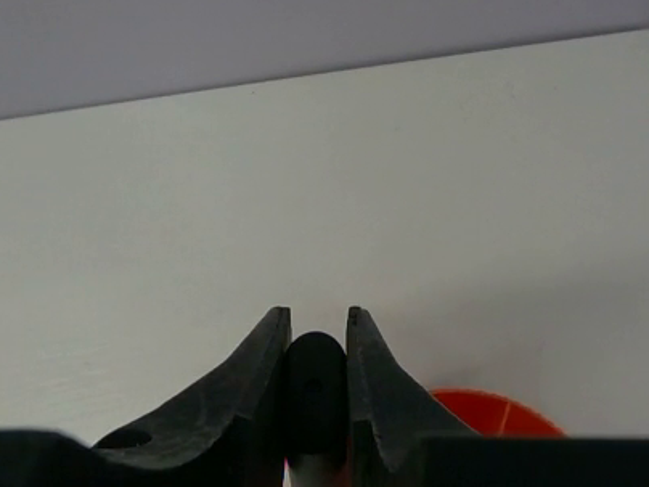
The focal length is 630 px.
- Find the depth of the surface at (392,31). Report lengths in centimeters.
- It's roughly 39.3 cm from the lens.
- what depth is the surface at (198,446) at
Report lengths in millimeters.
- Close to 71 mm.
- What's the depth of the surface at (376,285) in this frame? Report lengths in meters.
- That's 0.389 m.
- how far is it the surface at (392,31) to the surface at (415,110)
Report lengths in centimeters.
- Roughly 5.5 cm.
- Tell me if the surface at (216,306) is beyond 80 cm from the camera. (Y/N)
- N
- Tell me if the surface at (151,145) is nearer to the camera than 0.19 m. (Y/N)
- N
